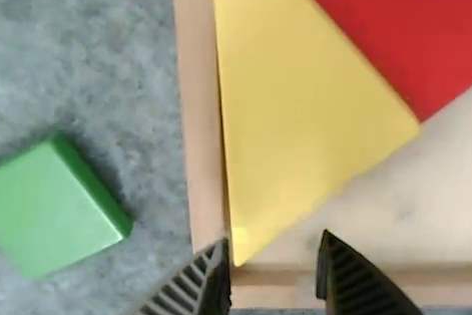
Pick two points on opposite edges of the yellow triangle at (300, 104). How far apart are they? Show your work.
Actual span ≈ 4.3 cm
Edges: (222, 110), (400, 97)
Span in pixels = √((400 − 222)² + (110 − 97)²) = 178 px
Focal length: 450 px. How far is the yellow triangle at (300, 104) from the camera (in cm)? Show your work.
Depth = focal length × actual span ÷ span in pixels = 450 × 4.3 ÷ 178 = 10.9 cm
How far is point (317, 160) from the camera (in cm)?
11.9
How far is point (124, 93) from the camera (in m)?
0.121
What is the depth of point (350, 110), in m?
0.112
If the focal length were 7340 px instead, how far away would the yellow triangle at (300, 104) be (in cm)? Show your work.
Depth = focal length × actual span ÷ span in pixels = 7340 × 4.3 ÷ 178 = 177.3 cm
